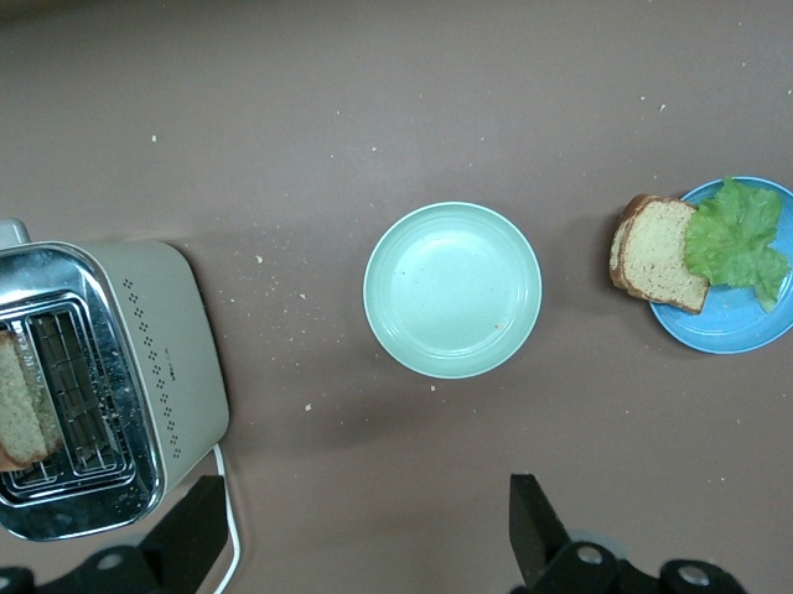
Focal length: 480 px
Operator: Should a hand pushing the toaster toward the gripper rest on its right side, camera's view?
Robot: no
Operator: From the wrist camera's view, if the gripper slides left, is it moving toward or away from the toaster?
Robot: toward
